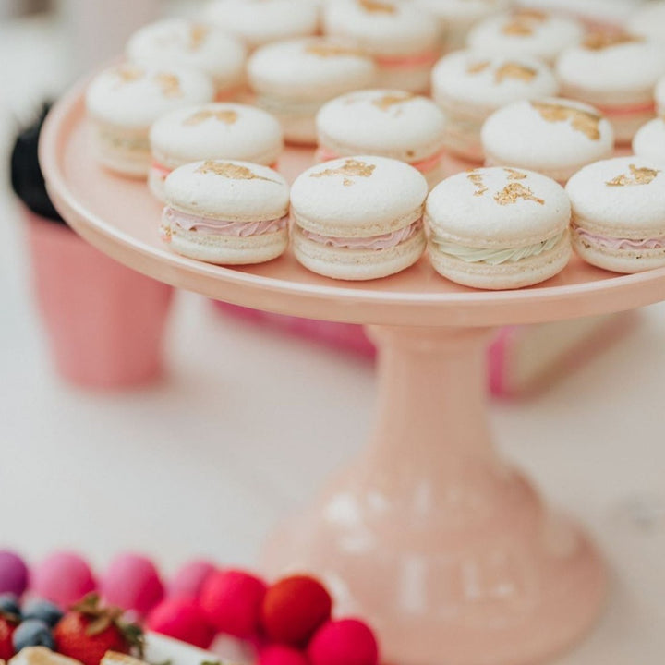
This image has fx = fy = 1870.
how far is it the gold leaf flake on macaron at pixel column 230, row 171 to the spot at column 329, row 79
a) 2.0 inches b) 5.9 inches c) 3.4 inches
c) 3.4 inches

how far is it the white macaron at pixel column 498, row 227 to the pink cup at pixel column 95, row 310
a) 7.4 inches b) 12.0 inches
b) 12.0 inches

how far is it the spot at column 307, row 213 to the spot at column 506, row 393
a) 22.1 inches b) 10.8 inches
b) 10.8 inches

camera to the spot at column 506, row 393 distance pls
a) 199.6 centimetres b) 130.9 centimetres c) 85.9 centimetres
c) 85.9 centimetres

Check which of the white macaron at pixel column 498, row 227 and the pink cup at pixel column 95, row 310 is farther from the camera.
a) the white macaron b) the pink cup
b) the pink cup

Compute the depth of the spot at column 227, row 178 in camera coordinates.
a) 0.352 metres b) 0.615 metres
b) 0.615 metres

